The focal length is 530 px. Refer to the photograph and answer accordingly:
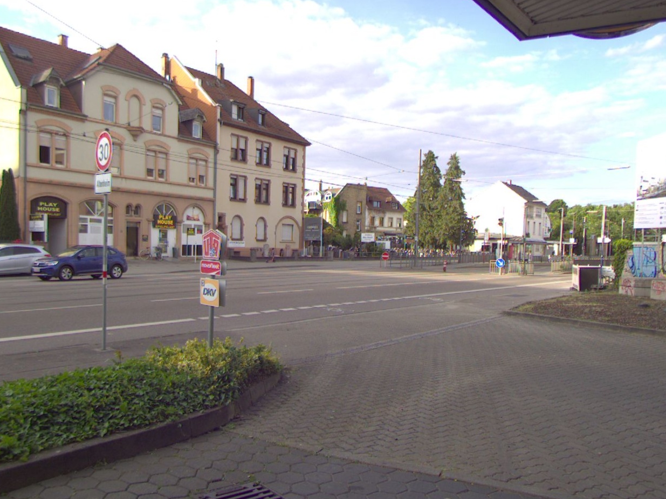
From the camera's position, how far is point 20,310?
11.6 meters

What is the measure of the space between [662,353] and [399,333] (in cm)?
434

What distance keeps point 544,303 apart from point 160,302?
33.5ft

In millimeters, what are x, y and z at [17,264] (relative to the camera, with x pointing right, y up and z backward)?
(-14989, -681, -23873)

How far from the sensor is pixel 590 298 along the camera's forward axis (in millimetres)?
15092

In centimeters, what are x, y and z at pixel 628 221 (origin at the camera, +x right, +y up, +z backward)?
(1069, 95, -2058)

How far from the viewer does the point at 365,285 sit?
21.9 meters

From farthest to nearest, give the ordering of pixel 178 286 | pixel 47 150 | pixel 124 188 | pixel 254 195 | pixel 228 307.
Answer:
1. pixel 254 195
2. pixel 124 188
3. pixel 47 150
4. pixel 178 286
5. pixel 228 307

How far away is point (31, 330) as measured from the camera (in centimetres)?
964

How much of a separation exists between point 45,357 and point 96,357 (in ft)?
2.24

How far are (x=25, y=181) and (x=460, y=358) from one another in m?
31.7

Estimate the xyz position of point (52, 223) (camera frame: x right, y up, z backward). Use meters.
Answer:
(-19.26, 1.75, -34.79)

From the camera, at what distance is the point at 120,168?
36766 millimetres

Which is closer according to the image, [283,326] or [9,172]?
[283,326]

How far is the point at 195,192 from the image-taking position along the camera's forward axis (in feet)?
139

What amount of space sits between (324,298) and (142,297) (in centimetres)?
560

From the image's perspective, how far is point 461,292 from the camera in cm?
2086

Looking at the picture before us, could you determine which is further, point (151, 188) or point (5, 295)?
point (151, 188)

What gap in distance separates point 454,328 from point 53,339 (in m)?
7.86

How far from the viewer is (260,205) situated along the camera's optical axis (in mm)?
49029

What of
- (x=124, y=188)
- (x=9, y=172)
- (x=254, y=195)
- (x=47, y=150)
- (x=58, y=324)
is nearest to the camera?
(x=58, y=324)

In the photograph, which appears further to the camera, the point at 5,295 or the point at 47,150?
the point at 47,150

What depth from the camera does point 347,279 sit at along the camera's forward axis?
24.0 metres
